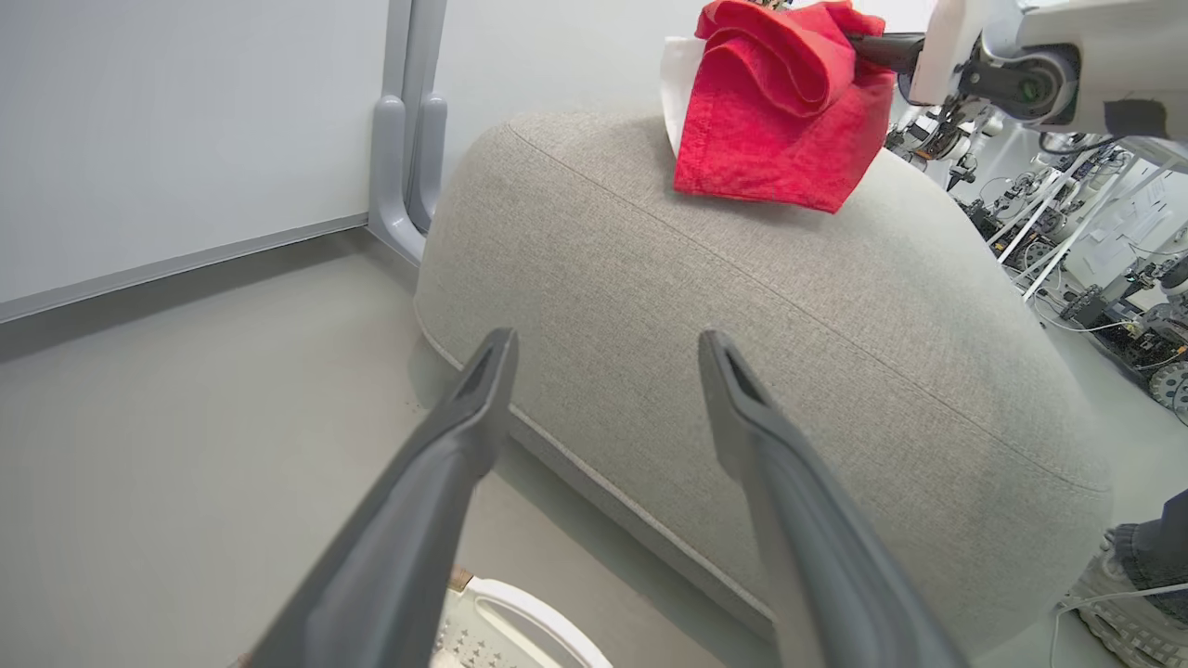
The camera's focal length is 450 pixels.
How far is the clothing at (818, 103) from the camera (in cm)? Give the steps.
Actual size ≈ 13.8 cm
Endpoints: (693, 87), (889, 113)
Apparent size = √((889 - 693)² + (113 - 87)²) = 198 px
Depth = focal length × actual size / apparent size = 450 × 13.8 / 198 = 31.4 cm
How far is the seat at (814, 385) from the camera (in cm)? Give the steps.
Actual size ≈ 50.9 cm
Endpoints: (492, 128), (1067, 586)
Apparent size = √((1067 - 492)² + (586 - 128)²) = 735 px
Depth = focal length × actual size / apparent size = 450 × 50.9 / 735 = 31.2 cm
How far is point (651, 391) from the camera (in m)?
0.322
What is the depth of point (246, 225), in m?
0.487
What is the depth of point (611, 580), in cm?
44.0
